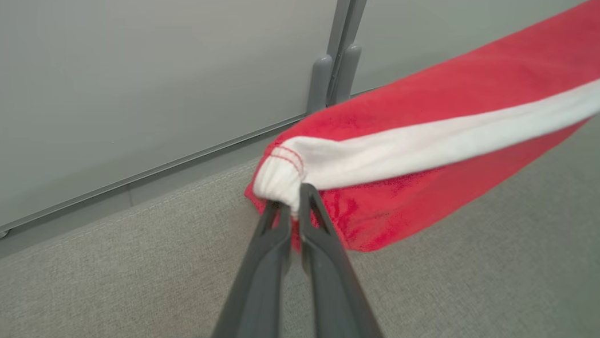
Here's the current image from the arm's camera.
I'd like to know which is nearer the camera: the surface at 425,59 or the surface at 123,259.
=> the surface at 123,259
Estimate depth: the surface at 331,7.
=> 42.0 cm
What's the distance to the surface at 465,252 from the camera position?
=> 26.8 cm
